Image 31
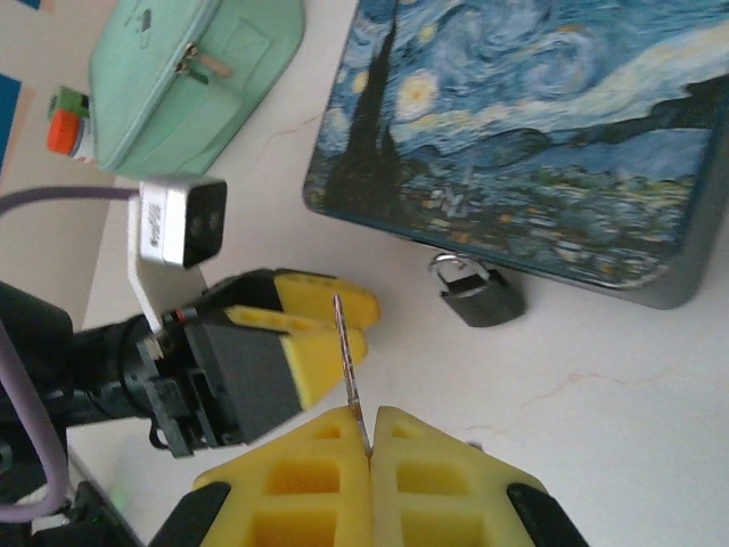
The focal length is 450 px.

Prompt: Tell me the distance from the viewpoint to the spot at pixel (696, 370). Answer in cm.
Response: 17.4

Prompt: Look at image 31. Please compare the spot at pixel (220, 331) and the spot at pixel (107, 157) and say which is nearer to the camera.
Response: spot at pixel (220, 331)

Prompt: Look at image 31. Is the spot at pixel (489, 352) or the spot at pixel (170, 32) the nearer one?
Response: spot at pixel (489, 352)

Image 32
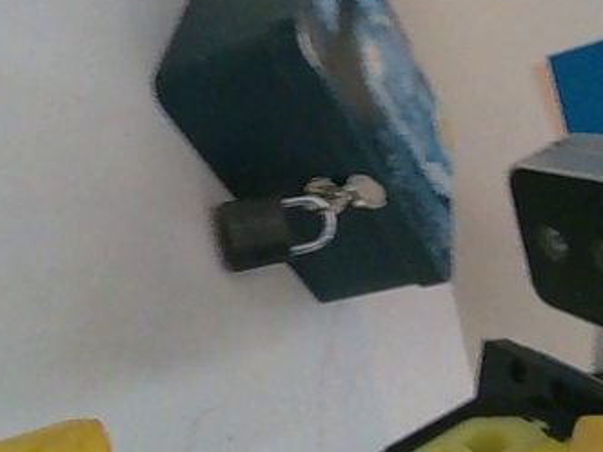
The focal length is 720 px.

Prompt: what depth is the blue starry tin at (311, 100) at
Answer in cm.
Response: 28.8

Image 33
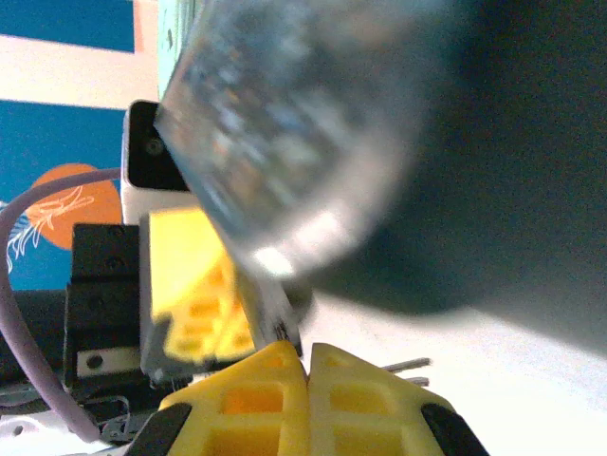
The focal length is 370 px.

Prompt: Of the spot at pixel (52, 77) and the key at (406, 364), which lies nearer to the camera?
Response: key at (406, 364)

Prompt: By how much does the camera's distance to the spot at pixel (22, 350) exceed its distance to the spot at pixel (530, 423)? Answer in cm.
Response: 2.0

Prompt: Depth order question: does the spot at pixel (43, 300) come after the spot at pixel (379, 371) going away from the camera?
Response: yes

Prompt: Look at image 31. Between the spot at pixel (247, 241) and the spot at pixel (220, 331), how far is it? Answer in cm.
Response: 22.6

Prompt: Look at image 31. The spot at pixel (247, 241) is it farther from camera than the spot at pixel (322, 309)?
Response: yes

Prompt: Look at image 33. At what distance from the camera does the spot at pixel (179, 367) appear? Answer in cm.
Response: 14.5

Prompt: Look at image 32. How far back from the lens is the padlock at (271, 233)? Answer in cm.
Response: 31.9

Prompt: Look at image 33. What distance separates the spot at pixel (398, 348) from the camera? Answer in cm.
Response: 19.1

